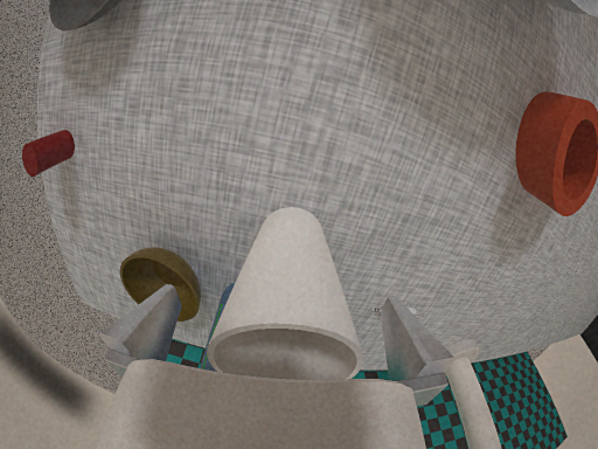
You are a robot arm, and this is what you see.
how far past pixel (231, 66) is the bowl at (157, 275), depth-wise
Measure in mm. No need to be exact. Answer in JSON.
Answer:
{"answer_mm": 83}
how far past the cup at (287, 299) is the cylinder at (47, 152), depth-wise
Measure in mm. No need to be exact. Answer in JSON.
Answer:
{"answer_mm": 27}
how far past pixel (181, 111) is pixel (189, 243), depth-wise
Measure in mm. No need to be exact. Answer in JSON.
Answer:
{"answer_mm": 55}
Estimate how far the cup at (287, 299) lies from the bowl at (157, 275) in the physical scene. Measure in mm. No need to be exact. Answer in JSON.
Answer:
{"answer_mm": 188}
